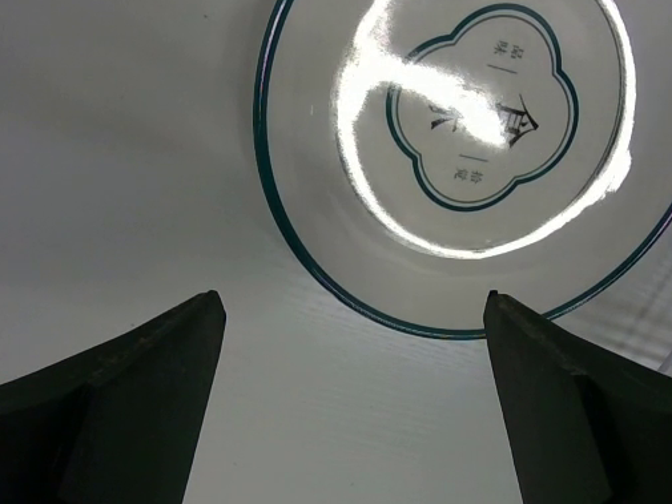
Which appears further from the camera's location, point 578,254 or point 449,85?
point 578,254

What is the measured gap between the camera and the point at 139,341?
0.357ft

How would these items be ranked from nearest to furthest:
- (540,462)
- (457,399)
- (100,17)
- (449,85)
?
(540,462) → (100,17) → (449,85) → (457,399)

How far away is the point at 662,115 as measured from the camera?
0.20 metres

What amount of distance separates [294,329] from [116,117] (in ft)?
0.35

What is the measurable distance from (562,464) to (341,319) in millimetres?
144

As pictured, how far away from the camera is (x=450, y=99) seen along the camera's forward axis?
0.625 ft

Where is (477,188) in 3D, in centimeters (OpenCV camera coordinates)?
(5.7, -2.6, 20.7)

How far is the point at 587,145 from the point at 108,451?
7.77 inches

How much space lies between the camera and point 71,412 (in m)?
0.08

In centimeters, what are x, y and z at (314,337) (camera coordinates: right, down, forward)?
(-0.9, 3.7, 22.9)

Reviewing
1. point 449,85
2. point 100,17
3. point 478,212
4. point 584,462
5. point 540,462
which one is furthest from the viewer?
point 478,212

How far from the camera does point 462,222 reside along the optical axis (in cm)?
21.3

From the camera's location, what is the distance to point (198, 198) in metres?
0.20

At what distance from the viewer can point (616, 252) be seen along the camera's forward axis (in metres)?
0.23

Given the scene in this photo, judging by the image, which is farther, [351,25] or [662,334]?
[662,334]

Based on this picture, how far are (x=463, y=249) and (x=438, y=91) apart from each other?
67mm

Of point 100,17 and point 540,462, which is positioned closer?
point 540,462

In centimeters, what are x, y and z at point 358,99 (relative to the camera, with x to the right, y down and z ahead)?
(0.8, -5.5, 18.7)

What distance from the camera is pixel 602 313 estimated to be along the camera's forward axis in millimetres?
244

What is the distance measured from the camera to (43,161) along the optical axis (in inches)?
7.27

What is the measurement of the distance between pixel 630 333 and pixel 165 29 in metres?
0.25

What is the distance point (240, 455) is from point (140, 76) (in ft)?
0.57
